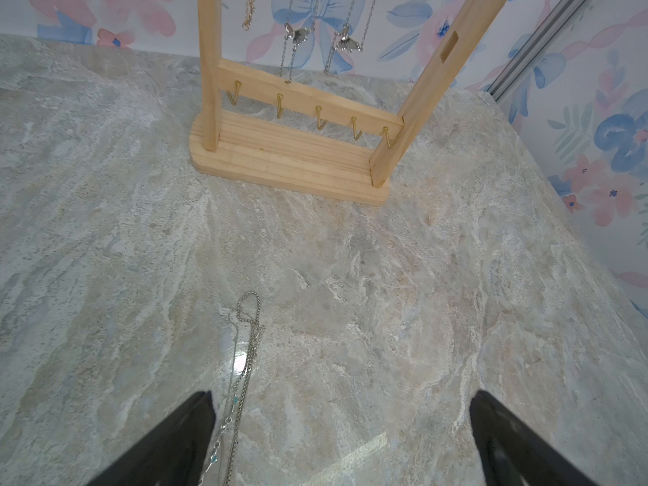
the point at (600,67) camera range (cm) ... 48.9
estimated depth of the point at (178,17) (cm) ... 36.7
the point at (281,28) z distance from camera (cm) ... 41.4
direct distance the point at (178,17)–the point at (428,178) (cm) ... 39.9
